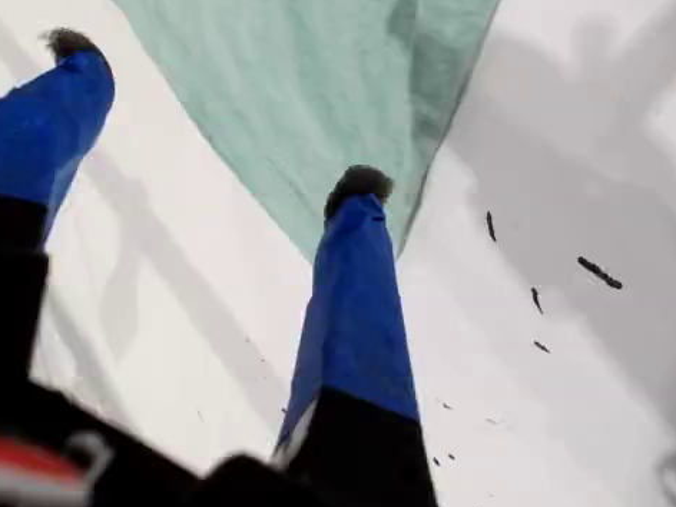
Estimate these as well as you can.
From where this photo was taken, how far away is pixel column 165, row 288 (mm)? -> 431 mm
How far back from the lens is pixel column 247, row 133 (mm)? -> 331 mm
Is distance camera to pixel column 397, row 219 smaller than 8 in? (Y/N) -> N
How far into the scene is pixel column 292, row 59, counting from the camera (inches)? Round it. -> 12 in
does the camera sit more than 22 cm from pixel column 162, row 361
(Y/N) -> Y
